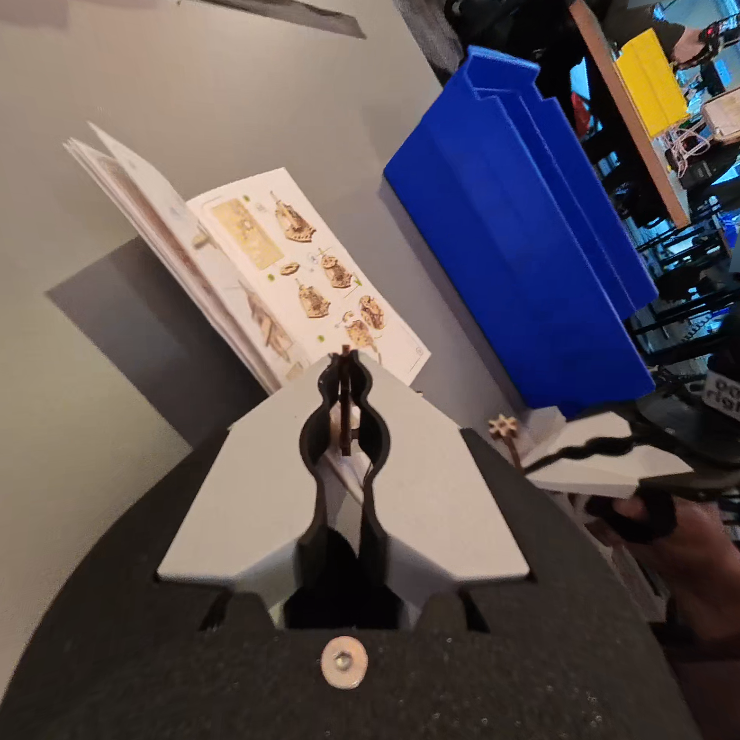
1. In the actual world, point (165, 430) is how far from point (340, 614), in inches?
4.7 inches
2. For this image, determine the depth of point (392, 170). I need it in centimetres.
34.6 centimetres
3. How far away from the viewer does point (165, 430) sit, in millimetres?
156 millimetres
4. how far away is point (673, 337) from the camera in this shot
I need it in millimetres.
4247 millimetres
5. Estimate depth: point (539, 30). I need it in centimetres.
158.5 centimetres
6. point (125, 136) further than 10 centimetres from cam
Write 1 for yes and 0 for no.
1
